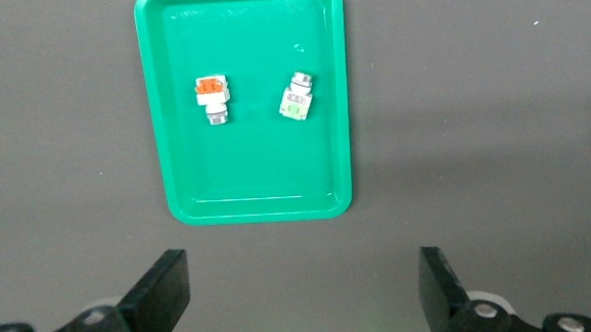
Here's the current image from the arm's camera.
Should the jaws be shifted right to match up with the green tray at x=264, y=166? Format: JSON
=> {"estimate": false}
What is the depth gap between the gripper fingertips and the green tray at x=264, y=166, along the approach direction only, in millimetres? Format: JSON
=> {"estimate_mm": 414}
